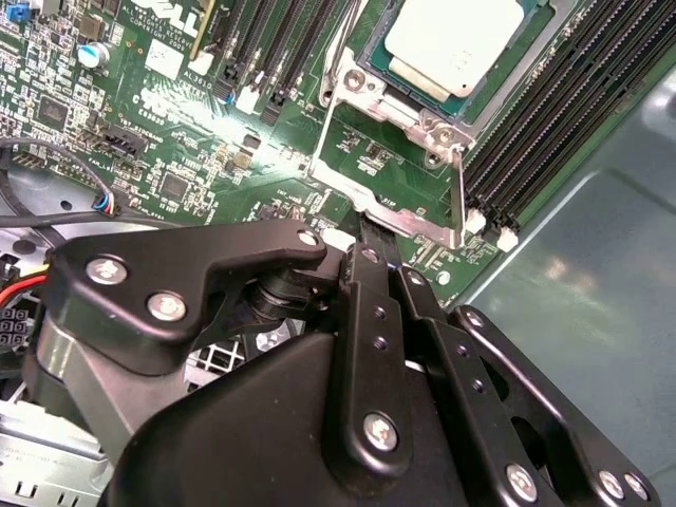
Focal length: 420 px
**Question:** Let me know the depth of the cpu cover @ [412, 220]. [cm] No need to be exact. Just the number.
**Answer:** 16

**Question:** Depth to the flat square cpu @ [454, 41], please. [cm] No need to be exact. Just the number.
**Answer:** 16

**Question:** What's the extra depth of pixel [233, 221] beyond pixel [154, 280] in cm? No need to be exact. Just the number.
**Answer:** 14

**Question:** Pixel [598, 76] vs pixel [116, 273]: how much deeper into the scene is the first in cm? No need to be exact. Just the number.
**Answer:** 10

**Question:** Give me the depth of pixel [413, 254]. [cm] No need to be exact. Just the number.
**Answer:** 22

**Question:** Where along the depth axis is pixel [222, 91], counting from the camera in cm? No need to be exact. Just the number.
**Answer:** 16

**Question:** Can you estimate how far the flat square cpu @ [454, 41] is from the cpu cover @ [412, 220] in cm? No need to be exact. Just the number.
**Answer:** 7

**Question:** How far is pixel [233, 221] to pixel [116, 273] in cm? No need to be exact. Just the number.
**Answer:** 14

